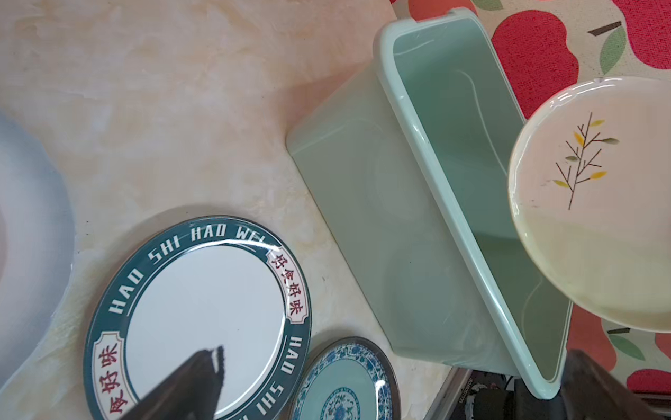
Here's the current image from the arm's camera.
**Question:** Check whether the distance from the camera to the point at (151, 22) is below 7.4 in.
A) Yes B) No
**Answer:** B

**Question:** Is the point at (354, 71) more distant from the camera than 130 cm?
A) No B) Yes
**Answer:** A

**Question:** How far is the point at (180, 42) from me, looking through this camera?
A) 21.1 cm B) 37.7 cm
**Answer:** B

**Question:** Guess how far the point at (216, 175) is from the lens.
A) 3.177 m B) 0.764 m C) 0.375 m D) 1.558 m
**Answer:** C

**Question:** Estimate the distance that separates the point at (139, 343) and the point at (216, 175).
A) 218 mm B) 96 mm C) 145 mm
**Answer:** C

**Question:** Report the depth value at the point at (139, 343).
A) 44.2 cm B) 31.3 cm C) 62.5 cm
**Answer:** B

